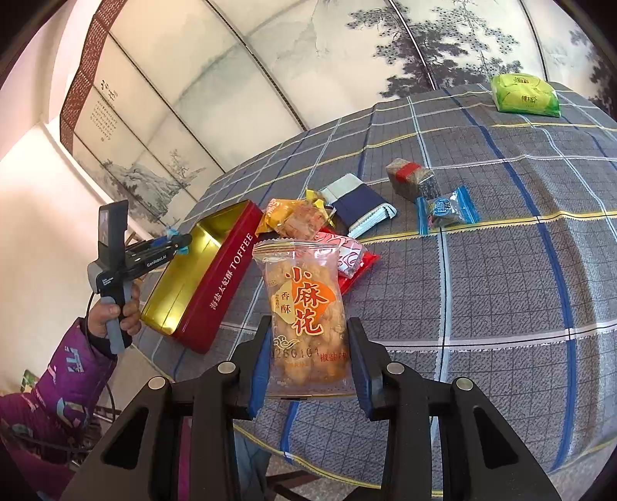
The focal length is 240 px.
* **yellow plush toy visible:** No
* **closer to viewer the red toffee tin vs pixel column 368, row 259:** Pixel column 368, row 259
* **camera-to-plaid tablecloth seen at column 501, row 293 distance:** 5.3 inches
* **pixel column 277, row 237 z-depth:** 13.6 inches
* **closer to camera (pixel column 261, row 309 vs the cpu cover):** Not visible
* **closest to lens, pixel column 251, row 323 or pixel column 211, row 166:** Pixel column 251, row 323
